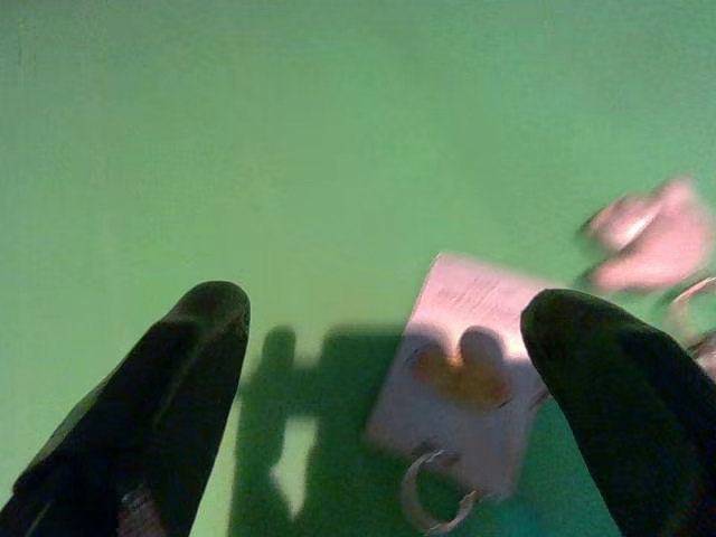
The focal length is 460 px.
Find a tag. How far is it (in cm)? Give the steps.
Position in the image: (463, 392)
Opposite edges: (436, 470), (504, 271)
Size in pixels = √((504 - 436)² + (470 - 271)²) = 210 px
True size ≈ 8.1 cm
Distance = focal length × true size / size in pixels = 460 × 8.1 / 210 = 17.7 cm
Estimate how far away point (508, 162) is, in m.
0.211
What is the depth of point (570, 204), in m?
0.197
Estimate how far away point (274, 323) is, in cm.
18.5
